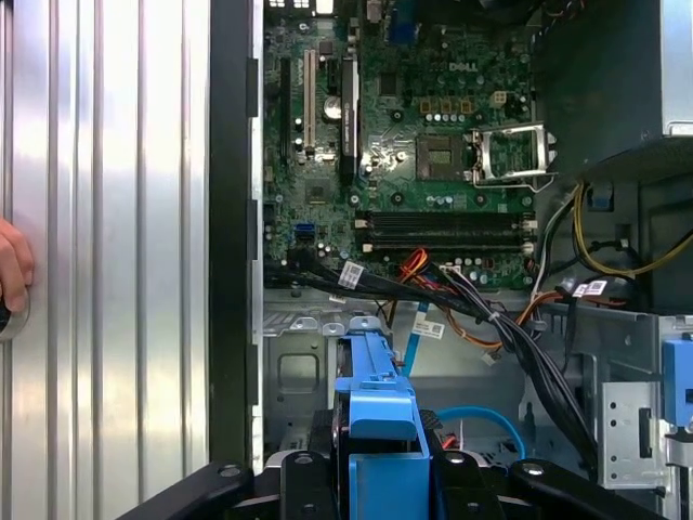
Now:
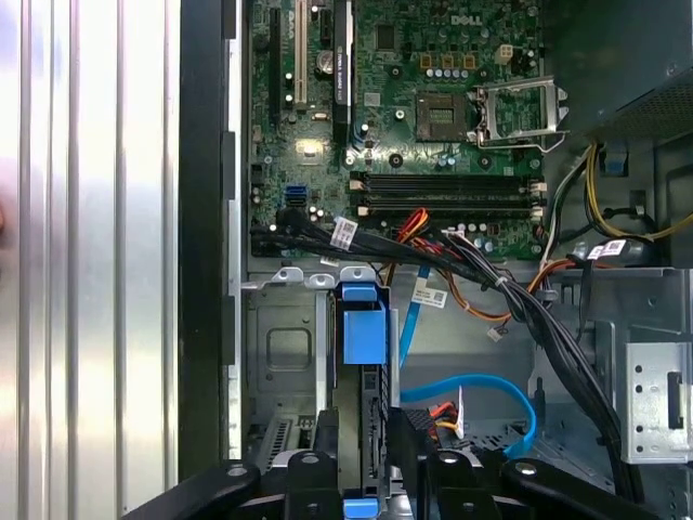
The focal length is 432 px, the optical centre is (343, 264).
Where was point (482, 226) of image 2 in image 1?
[477, 261]
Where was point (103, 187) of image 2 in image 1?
[125, 224]
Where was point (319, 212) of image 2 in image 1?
[327, 248]
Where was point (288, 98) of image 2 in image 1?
[298, 141]
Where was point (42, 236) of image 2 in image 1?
[69, 268]
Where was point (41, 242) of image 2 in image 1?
[68, 273]
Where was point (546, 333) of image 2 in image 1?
[534, 364]
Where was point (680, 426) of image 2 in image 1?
[649, 455]
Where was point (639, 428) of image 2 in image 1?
[613, 458]
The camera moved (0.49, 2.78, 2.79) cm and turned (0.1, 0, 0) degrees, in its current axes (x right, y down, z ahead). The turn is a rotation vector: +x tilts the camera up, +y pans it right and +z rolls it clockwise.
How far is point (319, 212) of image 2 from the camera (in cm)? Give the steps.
Same point in image 1: (327, 248)
Lens distortion: small
With the camera's turn undone = (327, 248) rotated by (-0.1, 0, 0) degrees = (327, 249)
Disparity in y = 249 − 212 = 37 px
Pixels from centre = 249 − 264 = -15 px
Depth = (focal length × move down − pixels from centre × move ahead) ÷ disparity = (432 × 2.78 − (-15) × 2.79) ÷ 37 = (1200.96 − (-41.85)) ÷ 37 = 1242.81 ÷ 37 = 33.6 cm
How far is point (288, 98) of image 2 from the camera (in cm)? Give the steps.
Same point in image 1: (298, 141)
Lens distortion: small
With the camera's turn undone = (298, 141) rotated by (-0.1, 0, 0) degrees = (298, 142)
Disparity in y = 142 − 98 = 44 px
Pixels from centre = 142 − 264 = -122 px
Depth = (focal length × move down − pixels from centre × move ahead) ÷ disparity = (432 × 2.78 − (-122) × 2.79) ÷ 44 = (1200.96 − (-340.38)) ÷ 44 = 1541.34 ÷ 44 = 35.0 cm
